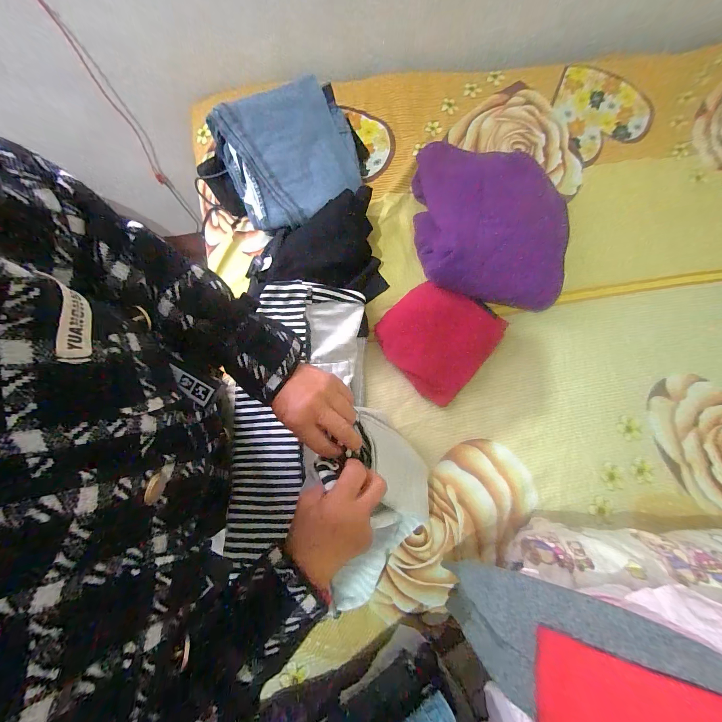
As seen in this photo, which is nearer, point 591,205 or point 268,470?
point 268,470

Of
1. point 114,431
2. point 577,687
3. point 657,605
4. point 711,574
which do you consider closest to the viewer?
point 114,431

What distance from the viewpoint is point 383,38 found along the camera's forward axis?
637 millimetres

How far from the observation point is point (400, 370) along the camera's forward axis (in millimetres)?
555

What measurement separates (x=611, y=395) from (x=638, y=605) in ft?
1.131

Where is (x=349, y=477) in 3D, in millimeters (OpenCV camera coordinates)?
(-11, 109, 284)

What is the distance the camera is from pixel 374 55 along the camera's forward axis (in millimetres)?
667

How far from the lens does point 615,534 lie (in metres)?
0.437

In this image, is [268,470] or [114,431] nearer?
[114,431]

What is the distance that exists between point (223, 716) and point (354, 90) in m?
0.956

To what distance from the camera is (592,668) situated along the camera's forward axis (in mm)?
296

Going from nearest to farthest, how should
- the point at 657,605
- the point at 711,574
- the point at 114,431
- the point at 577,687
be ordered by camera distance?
the point at 114,431 < the point at 577,687 < the point at 657,605 < the point at 711,574

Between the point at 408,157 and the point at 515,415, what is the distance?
56.7cm

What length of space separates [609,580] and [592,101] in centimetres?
92.4

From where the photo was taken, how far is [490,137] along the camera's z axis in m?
0.677

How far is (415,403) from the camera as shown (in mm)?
548

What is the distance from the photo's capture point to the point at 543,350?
1.902 feet

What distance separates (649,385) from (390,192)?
24.41 inches

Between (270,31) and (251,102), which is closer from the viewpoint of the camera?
(251,102)

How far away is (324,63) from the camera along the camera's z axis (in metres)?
0.667

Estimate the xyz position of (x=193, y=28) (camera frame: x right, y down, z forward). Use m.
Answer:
(-0.332, -0.659, 0.601)

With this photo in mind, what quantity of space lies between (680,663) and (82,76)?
1241 millimetres

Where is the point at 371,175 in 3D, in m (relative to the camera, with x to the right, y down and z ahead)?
(0.023, -0.394, 0.643)
